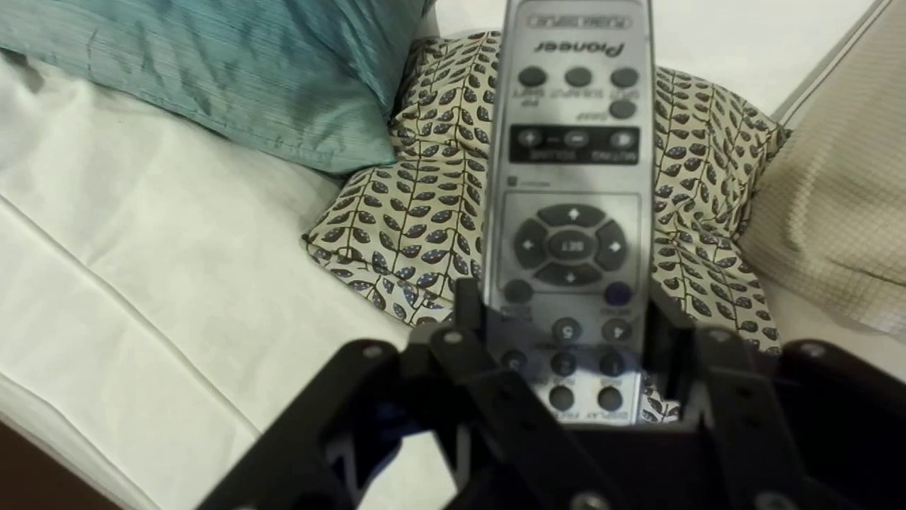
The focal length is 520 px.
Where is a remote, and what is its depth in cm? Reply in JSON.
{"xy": [573, 178], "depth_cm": 14.3}
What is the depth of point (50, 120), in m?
0.446
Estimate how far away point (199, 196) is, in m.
0.448
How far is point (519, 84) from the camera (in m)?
0.147
